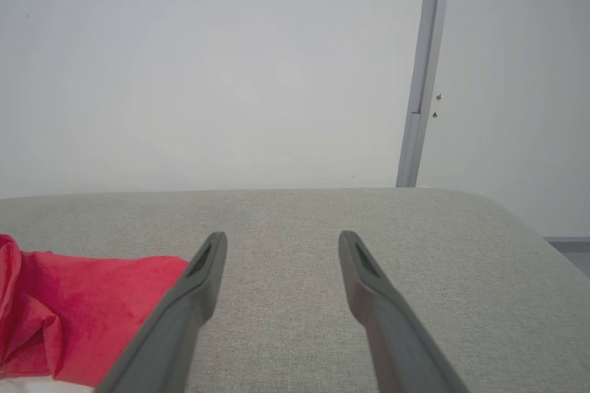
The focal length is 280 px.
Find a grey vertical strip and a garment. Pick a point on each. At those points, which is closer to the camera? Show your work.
Grey vertical strip: pixel (423, 49), depth: about 57.8 cm
Garment: pixel (44, 311), depth: about 20.5 cm
Depths: 20.5 < 57.8
Closer to the camera: garment
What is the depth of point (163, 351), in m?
0.064
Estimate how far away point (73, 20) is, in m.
0.536
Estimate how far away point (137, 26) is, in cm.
53.9
